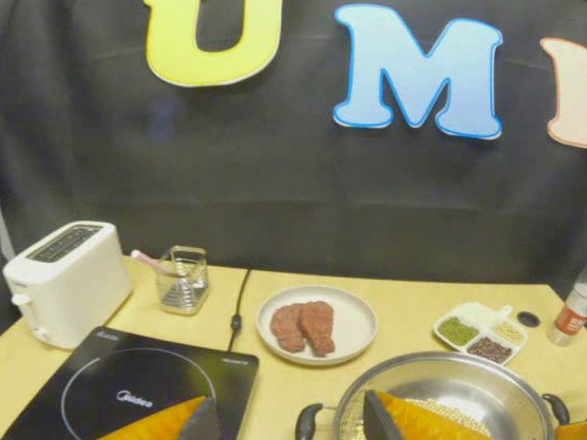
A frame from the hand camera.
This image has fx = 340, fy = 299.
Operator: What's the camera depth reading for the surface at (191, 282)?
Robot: 61.8 cm
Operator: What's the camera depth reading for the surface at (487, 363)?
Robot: 39.6 cm
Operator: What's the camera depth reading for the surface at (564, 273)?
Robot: 72.2 cm
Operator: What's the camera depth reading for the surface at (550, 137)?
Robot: 61.6 cm
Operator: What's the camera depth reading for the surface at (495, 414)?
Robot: 33.9 cm
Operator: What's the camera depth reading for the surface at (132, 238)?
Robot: 84.2 cm
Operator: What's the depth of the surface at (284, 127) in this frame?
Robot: 70.2 cm
